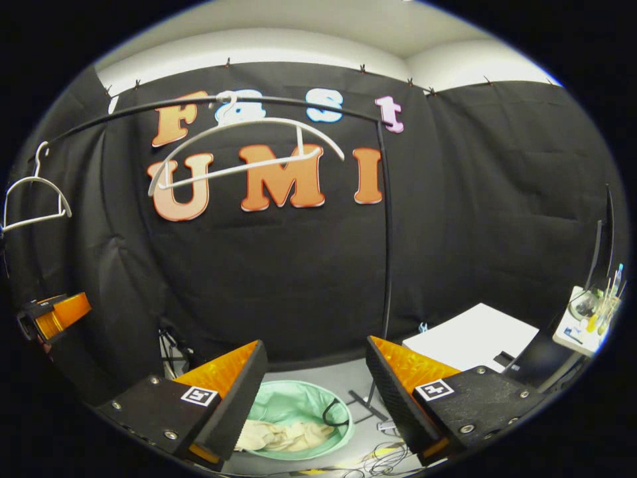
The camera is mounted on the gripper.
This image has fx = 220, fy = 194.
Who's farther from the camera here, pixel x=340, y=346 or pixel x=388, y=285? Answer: pixel x=340, y=346
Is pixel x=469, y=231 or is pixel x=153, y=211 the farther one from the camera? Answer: pixel x=469, y=231
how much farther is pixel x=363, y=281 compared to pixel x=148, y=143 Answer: 47.6 cm
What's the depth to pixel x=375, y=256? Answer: 112.3 cm
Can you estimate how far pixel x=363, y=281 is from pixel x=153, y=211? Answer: 116.2 cm
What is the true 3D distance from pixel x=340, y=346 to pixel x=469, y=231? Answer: 116.0 cm
